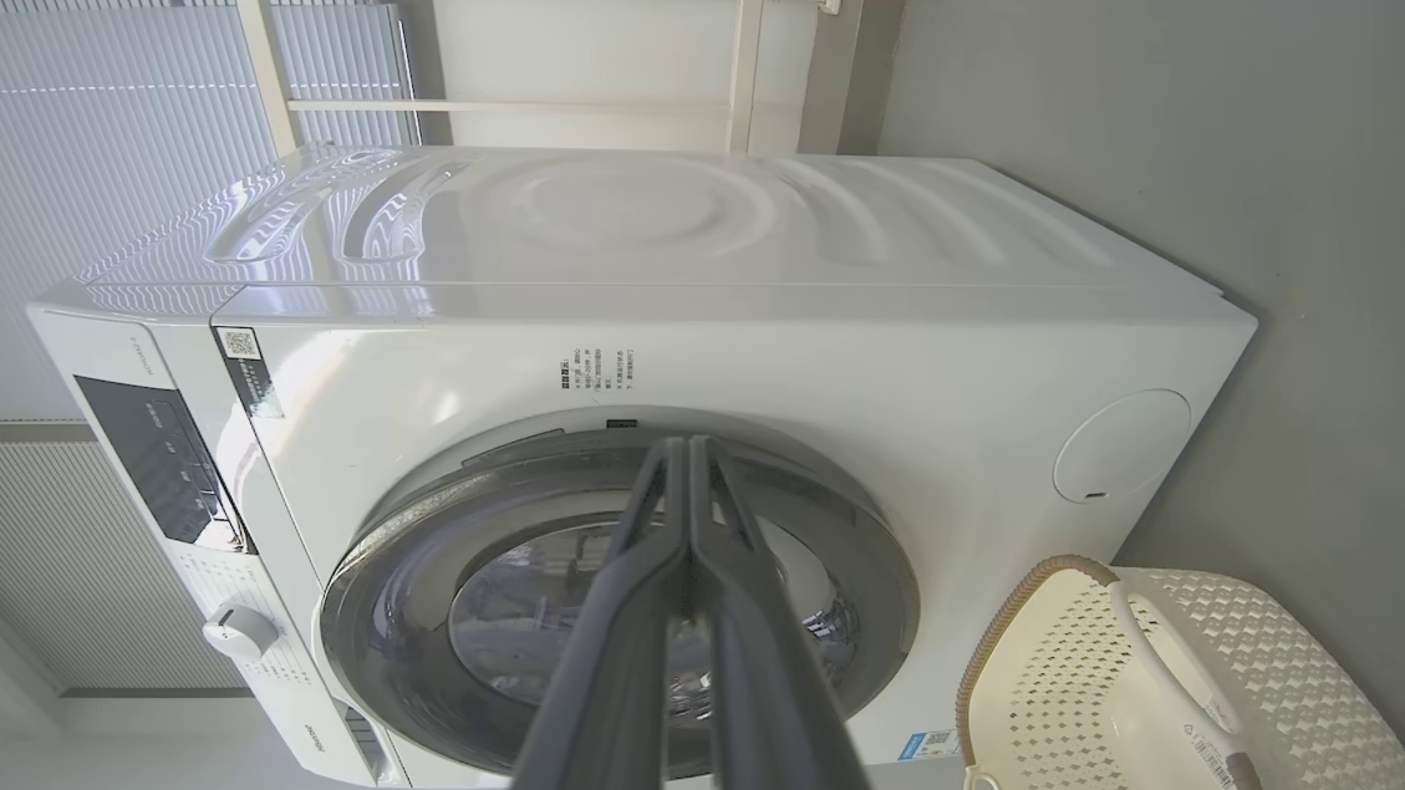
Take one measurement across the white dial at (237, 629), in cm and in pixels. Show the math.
Real span ≈ 5.2 cm
Opposite edges: (213, 614), (268, 650)
Span in pixels = sqrt((268 - 213)^2 + (650 - 614)^2) = 66 px
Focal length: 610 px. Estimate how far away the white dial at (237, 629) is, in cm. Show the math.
Depth = focal length * real span / span in pixels = 610 * 5.2 / 66 = 48.1 cm
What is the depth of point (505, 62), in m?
0.94
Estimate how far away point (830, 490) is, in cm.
36.7
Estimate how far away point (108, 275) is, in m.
0.38
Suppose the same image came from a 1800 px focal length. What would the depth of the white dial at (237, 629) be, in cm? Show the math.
Depth = focal length * real span / span in pixels = 1800 * 5.2 / 66 = 141.8 cm
